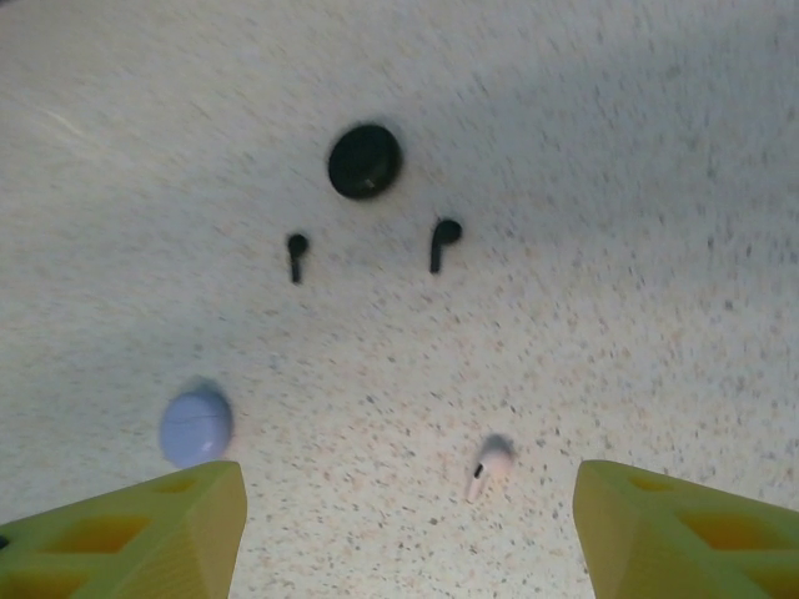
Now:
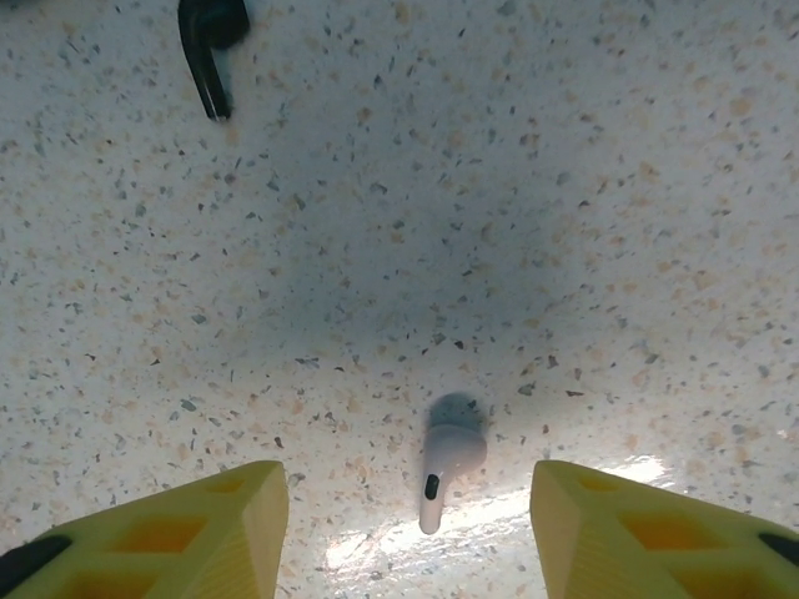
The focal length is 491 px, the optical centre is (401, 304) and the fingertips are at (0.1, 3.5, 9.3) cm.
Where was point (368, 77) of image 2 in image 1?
[506, 275]
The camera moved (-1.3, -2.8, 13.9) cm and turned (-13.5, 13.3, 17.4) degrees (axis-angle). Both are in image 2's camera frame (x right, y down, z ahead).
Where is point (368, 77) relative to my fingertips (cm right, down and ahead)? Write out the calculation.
Match in image 1: (506, 275)
Lens distortion: small
Without the rotation = (506, 275) rotated by (13.5, -13.3, -17.4) degrees = (362, 144)
Parallax in y = 144 - 77 = 67 px
Pixels from centre = 144 - 304 = -160 px
Depth = (focal length × move down - pixels from centre × move ahead) / parallax = (491 × (-2.8) - (-160) × 13.9) / 67 = (-1374.8 - (-2224)) / 67 = 849.2 / 67 = 12.7 cm
Right of the camera = (x - centre x) × depth / focal length = (368 - 401) × 12.7 / 491 = -0.9 cm
Down from the camera = (y - centre y) × depth / focal length = (77 - 304) × 12.7 / 491 = -5.9 cm
Offset = (right, down, depth) - fingertips = (-0.9, -5.9, 12.7) - (0.1, 3.5, 9.3) = (-1.0, -9.4, 3.4) cm
Is that point where the fingertips would close? no
